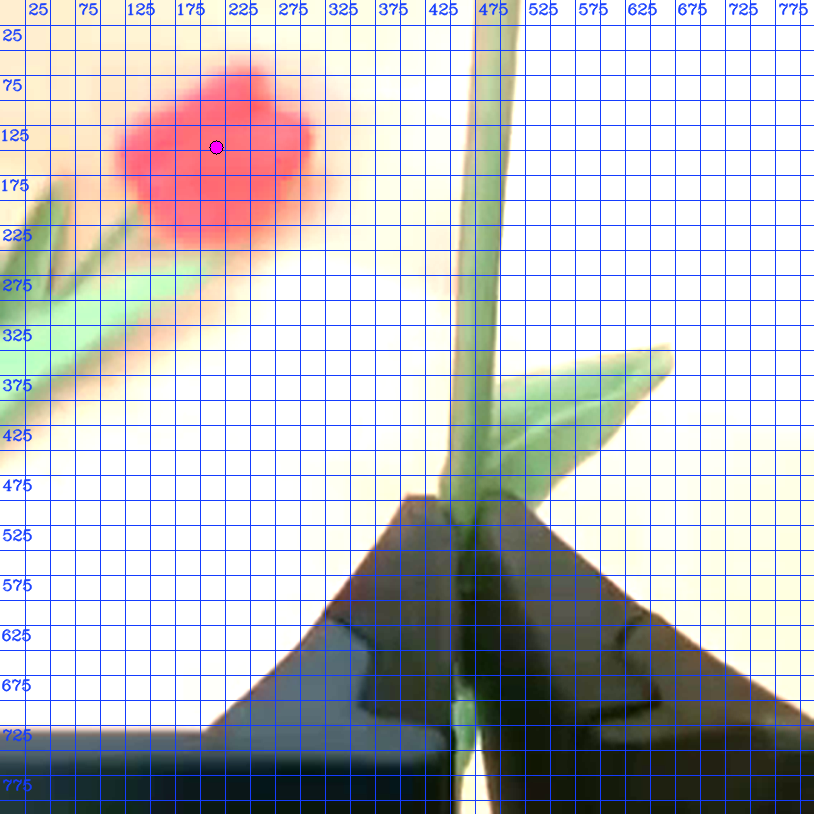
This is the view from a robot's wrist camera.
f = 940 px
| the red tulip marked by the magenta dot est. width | 1.7 inches |
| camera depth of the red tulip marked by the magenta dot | 8.5 inches |
